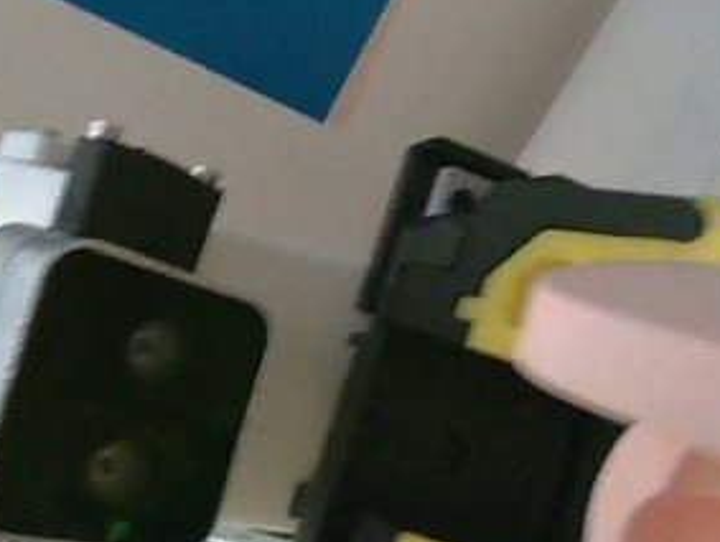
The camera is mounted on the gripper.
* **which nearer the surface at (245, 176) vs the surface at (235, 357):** surface at (235, 357)
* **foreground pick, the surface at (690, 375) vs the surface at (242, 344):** surface at (690, 375)
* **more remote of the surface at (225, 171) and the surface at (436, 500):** surface at (225, 171)
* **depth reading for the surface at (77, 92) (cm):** 70.2
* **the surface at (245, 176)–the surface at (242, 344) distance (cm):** 61.6
